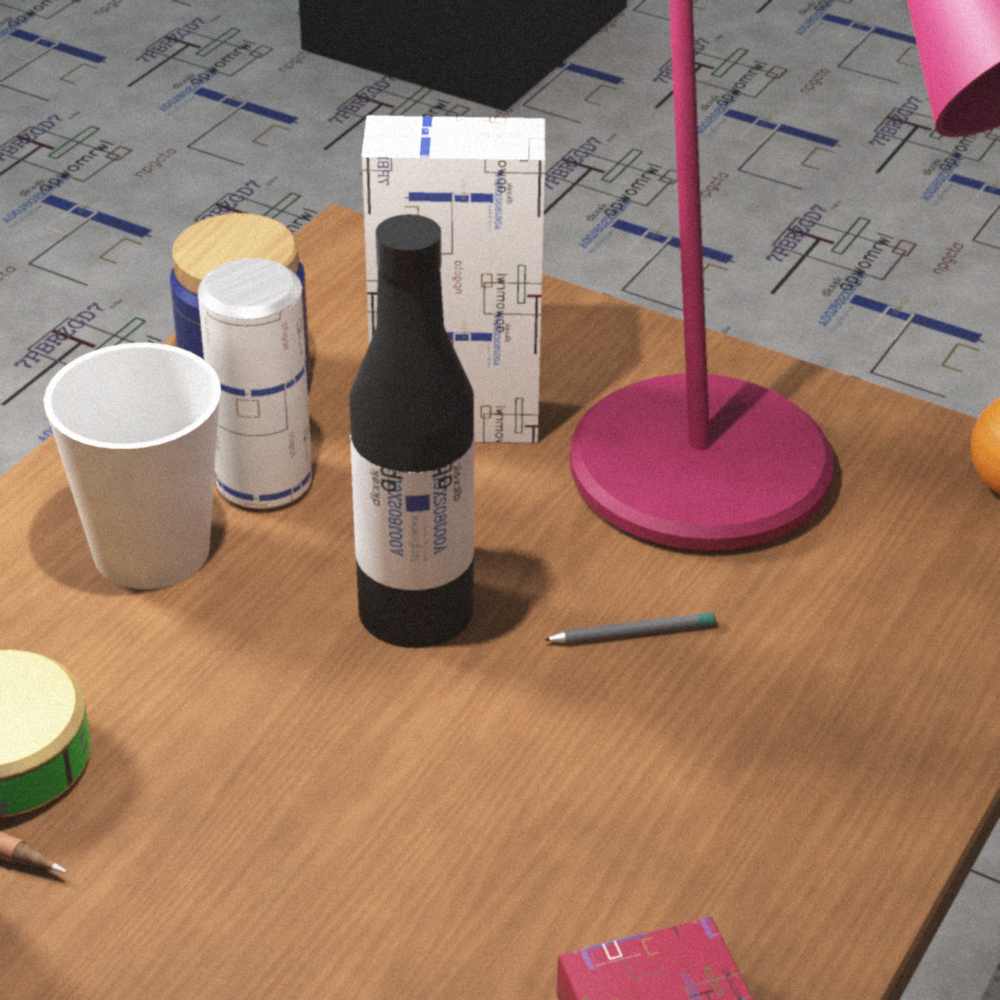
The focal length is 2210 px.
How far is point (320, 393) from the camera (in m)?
1.290
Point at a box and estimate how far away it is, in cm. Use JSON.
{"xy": [479, 246], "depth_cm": 117.1}
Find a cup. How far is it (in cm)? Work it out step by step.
Pixel: (140, 483)
Endpoints: (123, 585), (134, 344)
Size in pixels = √((134 − 123)² + (585 − 344)²) = 241 px
Real size ≈ 12.6 cm
Distance from the camera = focal length × real size / size in pixels = 2210 × 12.6 / 241 = 115.5 cm
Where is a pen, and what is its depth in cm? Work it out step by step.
Pixel: (634, 628)
Endpoints: (545, 639), (715, 618)
Size in pixels = √((715 − 545)² + (639 − 618)²) = 171 px
Real size ≈ 8.8 cm
Distance from the camera = focal length × real size / size in pixels = 2210 × 8.8 / 171 = 113.7 cm
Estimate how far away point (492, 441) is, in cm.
125.5
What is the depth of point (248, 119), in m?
2.936
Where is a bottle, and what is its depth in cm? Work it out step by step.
Pixel: (412, 452)
Endpoints: (351, 430), (473, 430)
Size in pixels = 473 − 351 = 122 px
Real size ≈ 5.8 cm
Distance from the camera = focal length × real size / size in pixels = 2210 × 5.8 / 122 = 105.1 cm
